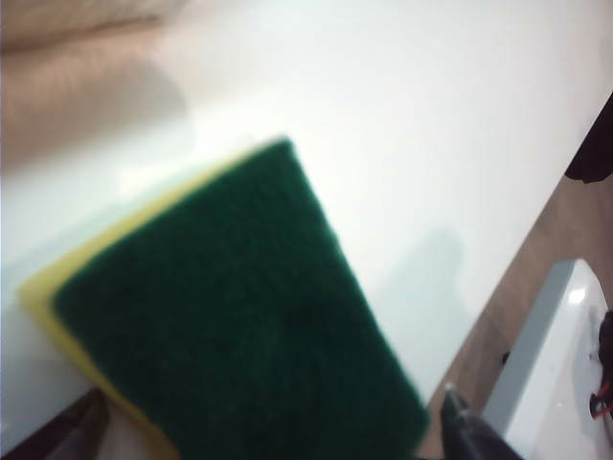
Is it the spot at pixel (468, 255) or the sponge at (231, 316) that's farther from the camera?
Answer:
spot at pixel (468, 255)
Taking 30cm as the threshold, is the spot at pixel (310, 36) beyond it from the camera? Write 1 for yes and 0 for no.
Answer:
0
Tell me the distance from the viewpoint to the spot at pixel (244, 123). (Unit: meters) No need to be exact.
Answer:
0.14
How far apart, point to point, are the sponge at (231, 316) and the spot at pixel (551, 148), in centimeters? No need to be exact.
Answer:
31
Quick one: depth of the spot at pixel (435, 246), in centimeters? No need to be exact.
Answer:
21
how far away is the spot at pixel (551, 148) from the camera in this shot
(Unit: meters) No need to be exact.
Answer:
0.34
